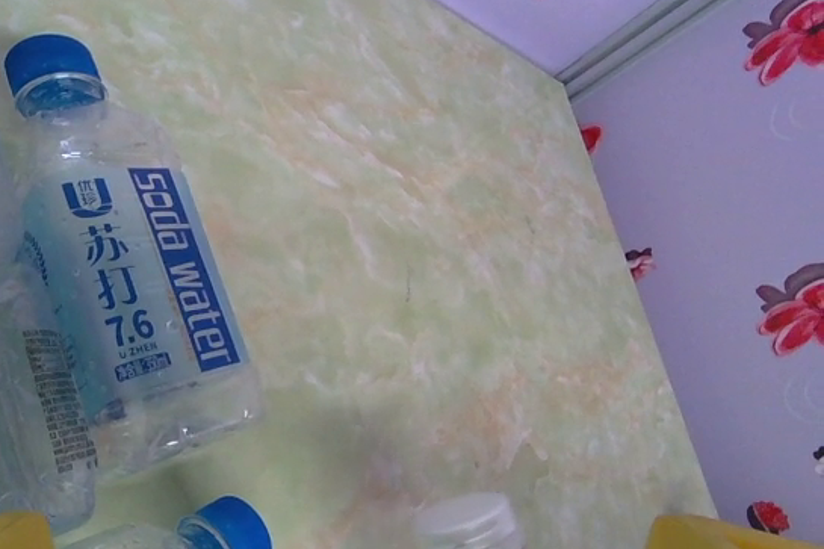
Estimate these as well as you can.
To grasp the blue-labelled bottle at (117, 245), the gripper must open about 5.7 centimetres.
